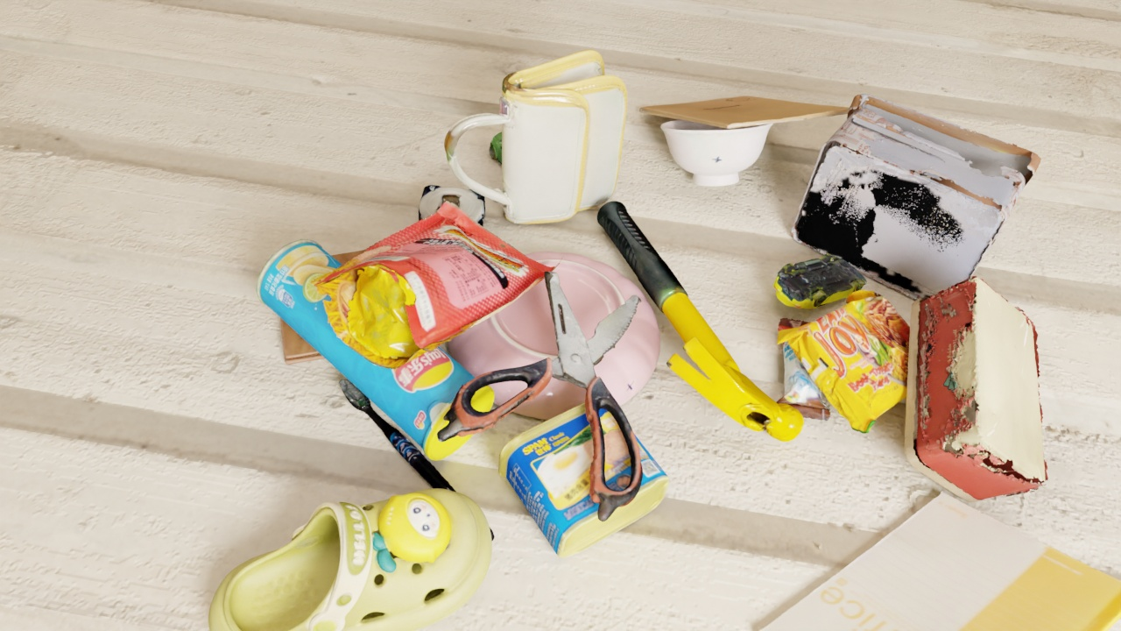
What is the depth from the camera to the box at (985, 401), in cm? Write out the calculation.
Opposite edges: (962, 282), (979, 500)
Real span parallel to the image plane ≈ 17.5 cm
Apparent span = √((979 - 962)² + (500 - 282)²) = 219 px
Focal length ≈ 800 px
Distance = focal length · real span / apparent span = 800 · 17.5 / 219 = 63.9 cm
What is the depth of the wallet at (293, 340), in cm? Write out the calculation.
Opposite edges: (334, 254), (292, 363)
Real span parallel to the image plane ≈ 10.6 cm
Apparent span = √((334 - 292)² + (363 - 254)²) = 117 px
Distance = focal length · real span / apparent span = 800 · 10.6 / 117 = 72.5 cm
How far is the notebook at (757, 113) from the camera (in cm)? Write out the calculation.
Opposite edges: (641, 107), (847, 110)
Real span parallel to the image plane ≈ 23.1 cm
Apparent span = √((847 - 641)² + (110 - 107)²) = 206 px
Distance = focal length · real span / apparent span = 800 · 23.1 / 206 = 89.7 cm
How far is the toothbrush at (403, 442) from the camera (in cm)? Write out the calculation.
Opposite edges: (341, 379), (447, 489)
Real span parallel to the image plane ≈ 11.9 cm
Apparent span = √((447 - 341)² + (489 - 379)²) = 153 px
Distance = focal length · real span / apparent span = 800 · 11.9 / 153 = 62.2 cm
